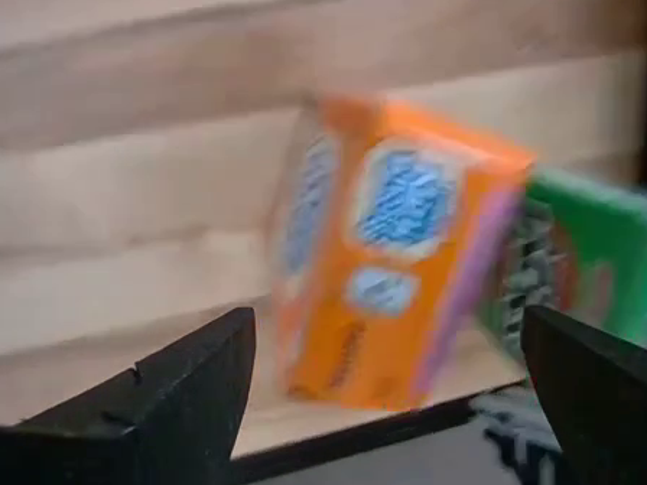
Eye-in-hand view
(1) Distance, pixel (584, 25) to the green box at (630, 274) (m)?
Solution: roughly 0.150m
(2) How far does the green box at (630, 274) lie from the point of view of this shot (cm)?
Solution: roughly 12.9cm
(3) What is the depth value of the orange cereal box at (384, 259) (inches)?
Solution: roughly 4.1in
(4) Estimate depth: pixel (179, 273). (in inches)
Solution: roughly 9.0in
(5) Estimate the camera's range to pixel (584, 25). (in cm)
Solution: roughly 21.8cm
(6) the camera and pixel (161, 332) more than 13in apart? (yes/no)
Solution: no
